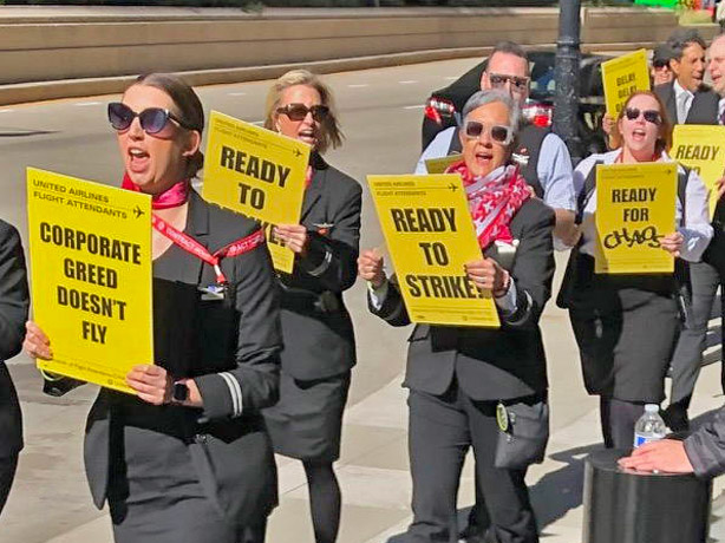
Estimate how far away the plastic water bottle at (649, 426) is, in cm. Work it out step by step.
Edge pixels: (647, 404), (647, 443)
Real span ≈ 11.3 cm
Span in the image = 443 - 404 = 39 px
Focal length ≈ 1770 px
Distance = focal length · real span / span in the image = 1770 · 11.3 / 39 = 512.8 cm
